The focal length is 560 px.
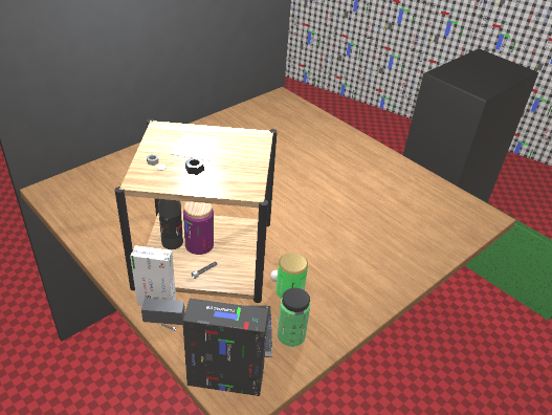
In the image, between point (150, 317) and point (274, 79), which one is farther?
point (274, 79)

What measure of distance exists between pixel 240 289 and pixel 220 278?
65 millimetres

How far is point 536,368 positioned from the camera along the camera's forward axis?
2.266 meters

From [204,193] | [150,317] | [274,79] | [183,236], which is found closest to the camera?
[204,193]

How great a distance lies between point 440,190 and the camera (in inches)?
72.96

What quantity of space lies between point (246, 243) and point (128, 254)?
355 millimetres

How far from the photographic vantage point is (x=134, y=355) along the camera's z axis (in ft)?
7.158

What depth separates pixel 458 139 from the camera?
2254 mm

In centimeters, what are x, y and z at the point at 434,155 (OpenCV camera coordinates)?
(65.7, -21.6, 237.3)

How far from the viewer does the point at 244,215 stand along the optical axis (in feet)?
5.569

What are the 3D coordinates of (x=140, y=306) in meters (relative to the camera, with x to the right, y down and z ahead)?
(-0.340, 0.249, 1.405)

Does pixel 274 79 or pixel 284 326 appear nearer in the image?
pixel 284 326

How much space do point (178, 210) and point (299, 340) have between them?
0.457 m

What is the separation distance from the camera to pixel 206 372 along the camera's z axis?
47.33 inches

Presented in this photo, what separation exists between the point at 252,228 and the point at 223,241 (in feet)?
0.326

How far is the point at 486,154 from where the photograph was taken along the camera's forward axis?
2389 millimetres

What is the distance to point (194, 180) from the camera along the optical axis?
128.3 centimetres

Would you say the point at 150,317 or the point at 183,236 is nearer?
the point at 150,317

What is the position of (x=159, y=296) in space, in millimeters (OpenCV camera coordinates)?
(-285, 217, 1372)

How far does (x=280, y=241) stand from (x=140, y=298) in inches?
17.19

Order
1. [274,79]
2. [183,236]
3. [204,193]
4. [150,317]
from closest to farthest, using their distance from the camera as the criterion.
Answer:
[204,193]
[150,317]
[183,236]
[274,79]

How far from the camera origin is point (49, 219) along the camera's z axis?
5.344ft

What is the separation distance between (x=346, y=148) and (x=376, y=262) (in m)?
0.563
